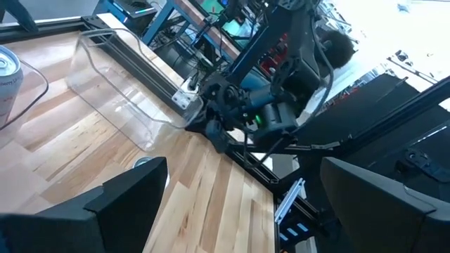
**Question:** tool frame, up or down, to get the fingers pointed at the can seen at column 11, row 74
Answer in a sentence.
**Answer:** It's up.

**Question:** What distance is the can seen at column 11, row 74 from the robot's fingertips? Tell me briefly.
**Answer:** About 30 centimetres straight-line.

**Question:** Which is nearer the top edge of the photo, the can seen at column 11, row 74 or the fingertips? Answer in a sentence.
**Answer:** The can seen at column 11, row 74 is closer to the top edge than the fingertips.

